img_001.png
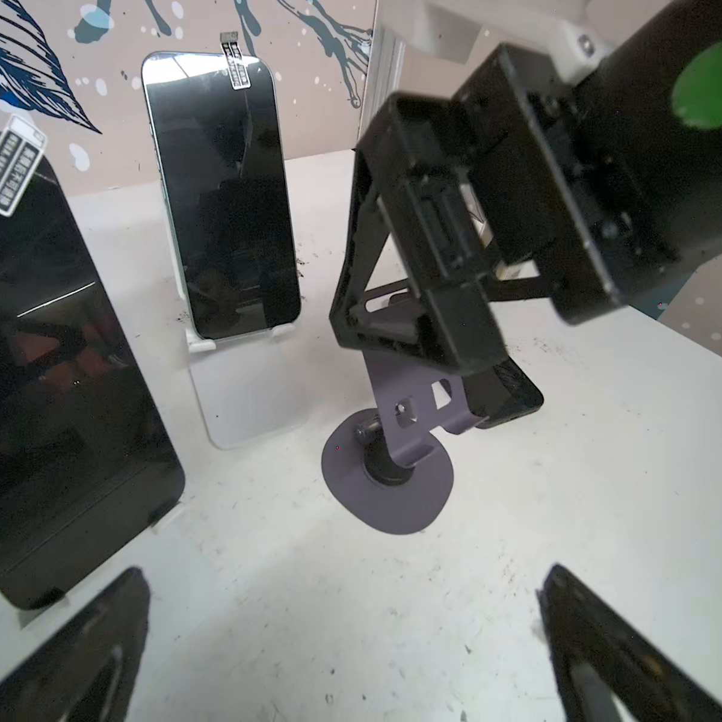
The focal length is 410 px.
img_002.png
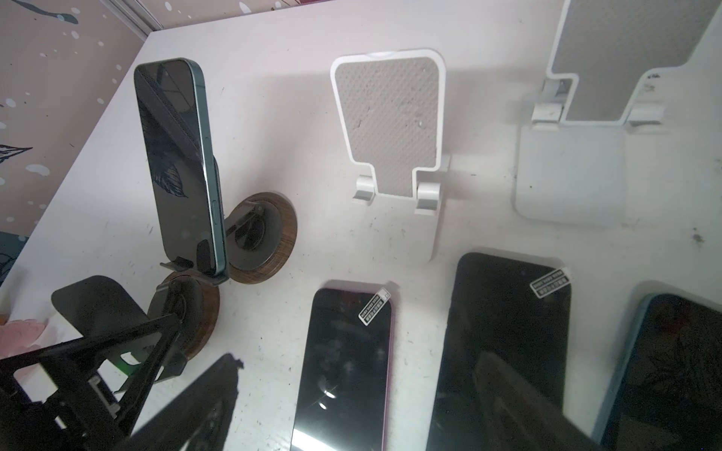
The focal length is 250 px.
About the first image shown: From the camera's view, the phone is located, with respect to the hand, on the left.
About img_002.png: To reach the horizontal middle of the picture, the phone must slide right.
